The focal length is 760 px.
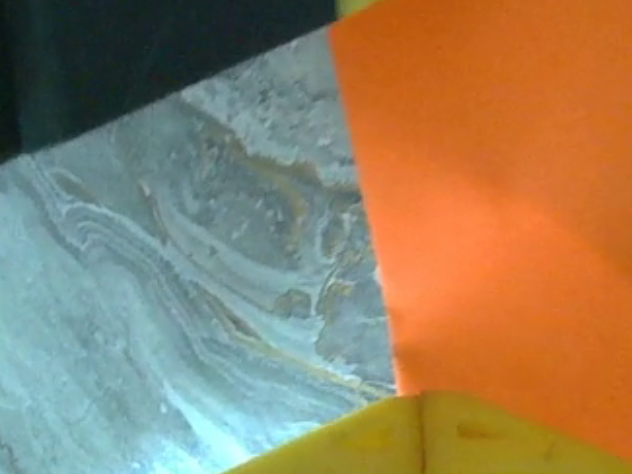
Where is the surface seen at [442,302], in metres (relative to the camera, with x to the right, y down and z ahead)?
(0.022, 0.011, 0.133)

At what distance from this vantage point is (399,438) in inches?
3.20

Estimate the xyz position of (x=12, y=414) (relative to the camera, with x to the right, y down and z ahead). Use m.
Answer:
(-0.087, 0.051, 0.241)

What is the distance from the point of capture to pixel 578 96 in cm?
10.8

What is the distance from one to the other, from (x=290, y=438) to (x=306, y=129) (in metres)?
0.071

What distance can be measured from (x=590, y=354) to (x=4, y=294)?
6.49 inches

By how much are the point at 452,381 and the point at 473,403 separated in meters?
0.051

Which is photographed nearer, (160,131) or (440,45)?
(440,45)

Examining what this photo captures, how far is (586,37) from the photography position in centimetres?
10.5

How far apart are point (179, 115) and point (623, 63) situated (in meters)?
0.092

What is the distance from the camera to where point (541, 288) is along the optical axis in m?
0.119

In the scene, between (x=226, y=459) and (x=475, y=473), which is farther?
(x=226, y=459)

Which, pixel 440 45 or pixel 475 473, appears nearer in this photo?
pixel 475 473

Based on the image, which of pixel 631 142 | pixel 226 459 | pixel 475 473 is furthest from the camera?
pixel 226 459

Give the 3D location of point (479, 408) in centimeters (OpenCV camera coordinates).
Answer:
(1.8, 1.9, 8.6)

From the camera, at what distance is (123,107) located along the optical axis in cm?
7.9

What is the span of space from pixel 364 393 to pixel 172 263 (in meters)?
0.053

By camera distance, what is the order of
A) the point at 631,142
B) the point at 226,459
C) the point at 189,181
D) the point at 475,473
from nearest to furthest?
the point at 475,473 < the point at 631,142 < the point at 189,181 < the point at 226,459

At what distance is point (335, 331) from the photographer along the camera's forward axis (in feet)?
0.508

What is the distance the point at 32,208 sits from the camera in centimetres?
20.2

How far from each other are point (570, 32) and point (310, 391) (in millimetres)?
93

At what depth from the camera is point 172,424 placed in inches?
7.76

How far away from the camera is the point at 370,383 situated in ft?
0.505
